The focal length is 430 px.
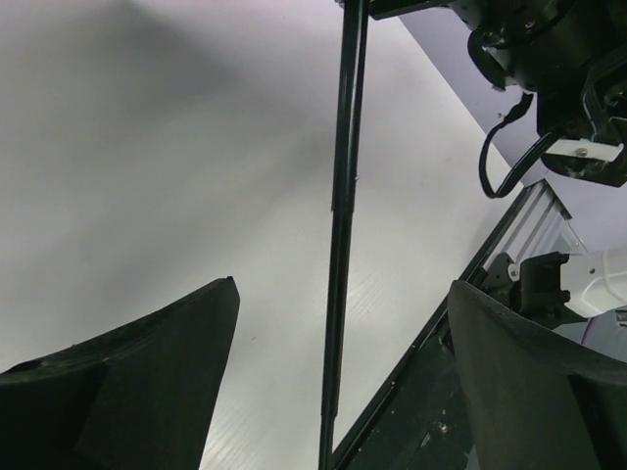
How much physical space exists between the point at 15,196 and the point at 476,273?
0.546 m

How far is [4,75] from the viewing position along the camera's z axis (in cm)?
41.4

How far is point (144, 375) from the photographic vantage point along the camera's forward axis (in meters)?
0.089

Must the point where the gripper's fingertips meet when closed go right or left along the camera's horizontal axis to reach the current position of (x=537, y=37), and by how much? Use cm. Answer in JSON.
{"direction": "right", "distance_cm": 9.3}

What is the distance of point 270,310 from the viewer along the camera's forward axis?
1.492 feet

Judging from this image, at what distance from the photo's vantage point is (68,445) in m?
0.067

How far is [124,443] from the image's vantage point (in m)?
0.082

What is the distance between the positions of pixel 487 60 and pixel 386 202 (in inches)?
14.04

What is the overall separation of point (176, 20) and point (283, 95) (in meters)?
0.145

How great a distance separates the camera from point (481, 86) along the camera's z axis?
2.308 ft

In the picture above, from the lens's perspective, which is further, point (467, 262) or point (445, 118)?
point (445, 118)

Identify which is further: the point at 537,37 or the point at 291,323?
the point at 291,323

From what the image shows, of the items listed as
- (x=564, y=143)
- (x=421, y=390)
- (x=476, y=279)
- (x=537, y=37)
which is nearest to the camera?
(x=537, y=37)

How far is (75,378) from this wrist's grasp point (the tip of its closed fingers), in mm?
93

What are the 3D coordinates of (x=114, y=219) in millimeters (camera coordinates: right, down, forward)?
(-185, -14, 417)

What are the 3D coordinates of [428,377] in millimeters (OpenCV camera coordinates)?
(144, 177, 514)

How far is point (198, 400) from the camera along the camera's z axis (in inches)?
4.61

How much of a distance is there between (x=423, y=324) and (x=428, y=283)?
0.187ft

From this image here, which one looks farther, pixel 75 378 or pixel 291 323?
pixel 291 323

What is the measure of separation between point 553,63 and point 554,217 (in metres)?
0.627

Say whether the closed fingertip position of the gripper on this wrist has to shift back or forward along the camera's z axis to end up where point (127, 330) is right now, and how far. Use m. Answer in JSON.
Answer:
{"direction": "back", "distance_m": 0.049}

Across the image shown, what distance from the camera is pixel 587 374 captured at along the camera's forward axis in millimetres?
65

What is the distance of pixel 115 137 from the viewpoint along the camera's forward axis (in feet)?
1.442

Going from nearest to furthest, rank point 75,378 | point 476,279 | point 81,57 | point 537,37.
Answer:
point 75,378 < point 537,37 < point 81,57 < point 476,279

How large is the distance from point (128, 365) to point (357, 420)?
16.70 inches

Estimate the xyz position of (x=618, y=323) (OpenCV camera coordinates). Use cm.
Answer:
(56.4, 16.4, 72.5)

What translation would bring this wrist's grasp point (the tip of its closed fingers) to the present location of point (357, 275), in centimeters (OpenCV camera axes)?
(4.3, 3.1, 36.5)
